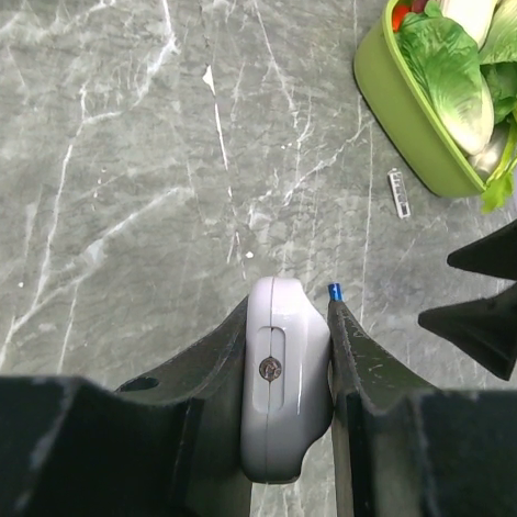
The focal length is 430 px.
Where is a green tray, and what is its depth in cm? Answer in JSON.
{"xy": [404, 113], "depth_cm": 49.6}
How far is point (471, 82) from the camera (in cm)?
45.7
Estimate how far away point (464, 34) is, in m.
0.435
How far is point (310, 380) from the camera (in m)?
0.079
